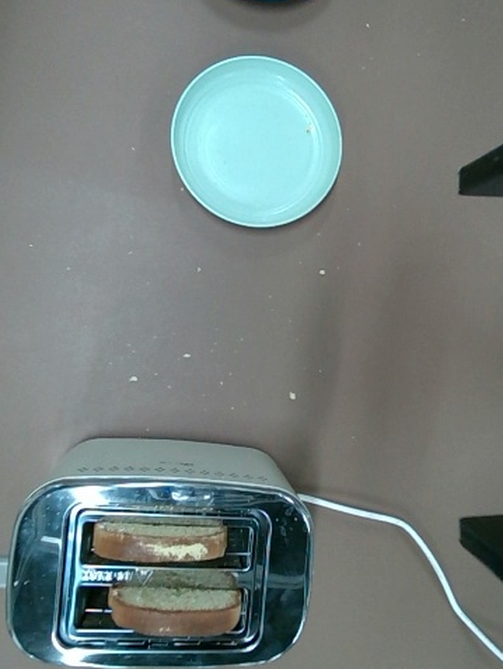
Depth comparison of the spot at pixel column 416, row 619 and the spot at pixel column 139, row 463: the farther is the spot at pixel column 416, row 619.
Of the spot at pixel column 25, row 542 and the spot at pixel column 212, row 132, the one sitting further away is the spot at pixel column 212, row 132.
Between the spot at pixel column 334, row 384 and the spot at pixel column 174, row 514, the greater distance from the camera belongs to the spot at pixel column 334, row 384.
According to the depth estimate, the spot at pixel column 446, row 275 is 666 mm from the camera.
